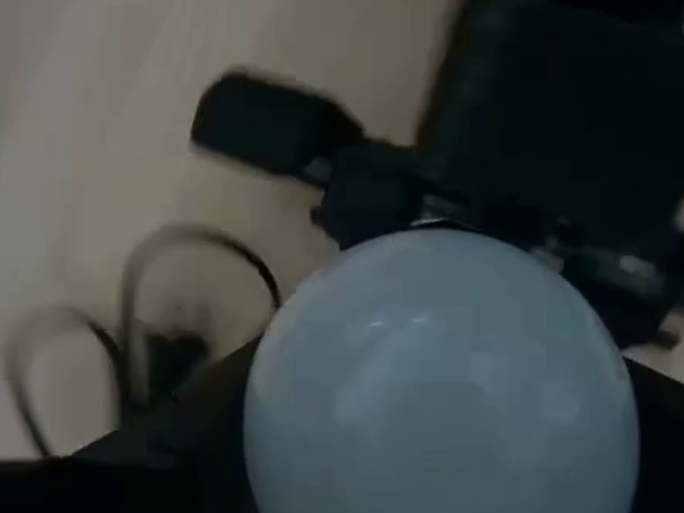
Question: 13 centimeters: is point (485,103) farther than that from the camera?
Answer: No.

Question: How far does point (572,404) lie from the point of view of this shot?
Answer: Roughly 6.4 centimeters.

Question: From where the camera sits, does point (419,278) lie nearer than point (187,36)?
Answer: Yes.

Question: Now determine: point (123,17) or point (231,501), which is farther from the camera?
Answer: Point (123,17).

Question: Between point (485,103) and point (231,501), how far is it?
Answer: Roughly 7.4 centimeters.

Question: Checking: how far is point (518,289) from my camera right now?
Answer: Roughly 6.9 centimeters.

Question: How far off is point (123,17) from point (572,404)?
Answer: Roughly 24.9 centimeters.

